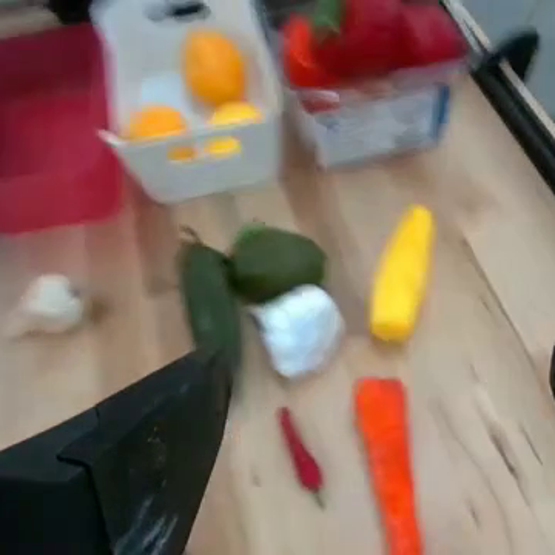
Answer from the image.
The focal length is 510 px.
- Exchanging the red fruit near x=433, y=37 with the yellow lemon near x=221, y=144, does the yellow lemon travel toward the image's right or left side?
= right
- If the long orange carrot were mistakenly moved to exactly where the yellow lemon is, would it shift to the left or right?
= left
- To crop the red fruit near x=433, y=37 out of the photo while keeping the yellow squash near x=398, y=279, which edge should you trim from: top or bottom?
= top
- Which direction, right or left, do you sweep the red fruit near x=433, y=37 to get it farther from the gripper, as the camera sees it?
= right
